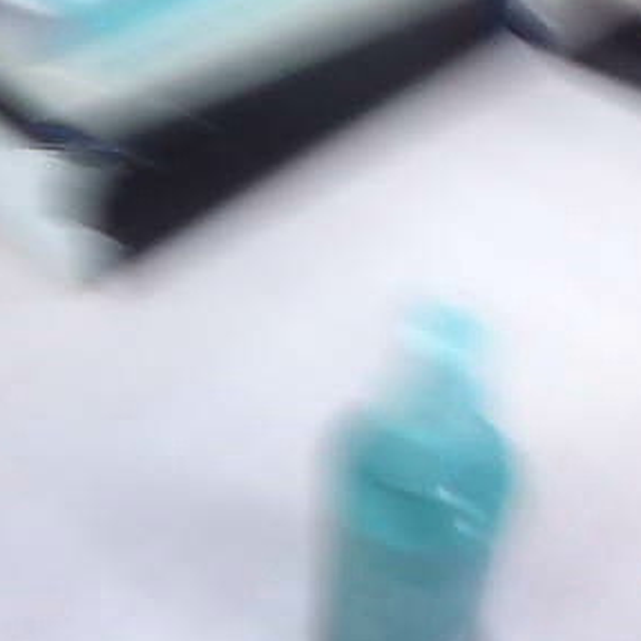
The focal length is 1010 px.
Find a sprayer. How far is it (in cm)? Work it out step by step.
Position in the image: (412, 525)
Edge pixels: (332, 492), (505, 513)
Span in pixels = sqrt((505 - 332)^2 + (513 - 492)^2) = 174 px
Actual span ≈ 4.0 cm
Distance from the camera = focal length * actual span / span in pixels = 1010 * 4.0 / 174 = 23.2 cm
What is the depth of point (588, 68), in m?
0.551
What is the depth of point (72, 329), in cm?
36.5
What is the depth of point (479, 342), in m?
0.377
